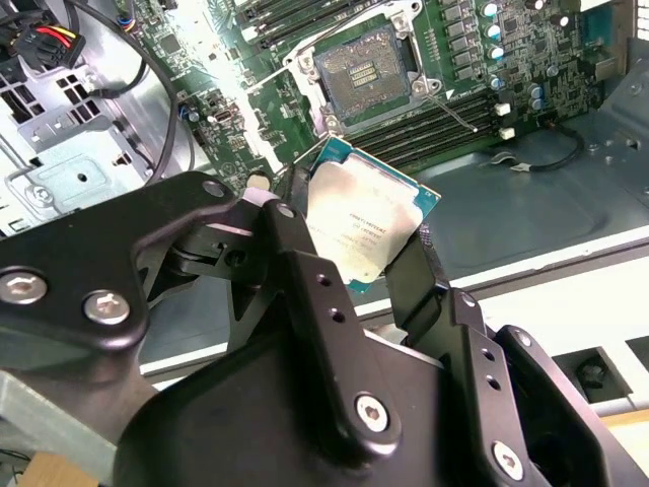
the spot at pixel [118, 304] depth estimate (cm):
6.3
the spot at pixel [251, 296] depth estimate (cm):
11.0
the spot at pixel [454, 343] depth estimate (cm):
9.9
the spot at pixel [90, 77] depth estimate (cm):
31.4
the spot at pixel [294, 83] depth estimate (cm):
30.0
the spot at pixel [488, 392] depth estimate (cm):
8.2
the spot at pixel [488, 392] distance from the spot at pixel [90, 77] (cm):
35.7
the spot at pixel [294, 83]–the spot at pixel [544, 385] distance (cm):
26.5
